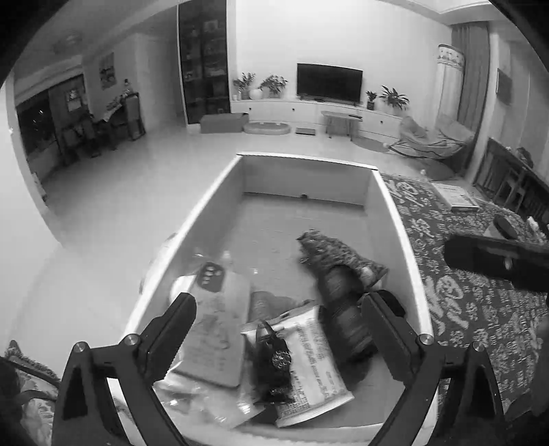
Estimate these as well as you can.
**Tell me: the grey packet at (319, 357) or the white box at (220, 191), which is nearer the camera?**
the grey packet

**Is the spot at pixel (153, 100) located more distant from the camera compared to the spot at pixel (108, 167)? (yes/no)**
yes

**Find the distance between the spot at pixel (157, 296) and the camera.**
235 millimeters

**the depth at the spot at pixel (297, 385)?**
192 millimeters

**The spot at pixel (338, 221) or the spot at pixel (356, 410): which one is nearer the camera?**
the spot at pixel (356, 410)

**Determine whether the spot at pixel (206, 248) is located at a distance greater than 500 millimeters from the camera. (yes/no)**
no

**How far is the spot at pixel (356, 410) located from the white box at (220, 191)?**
420 millimeters

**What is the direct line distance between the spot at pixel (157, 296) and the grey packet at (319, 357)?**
215 millimeters

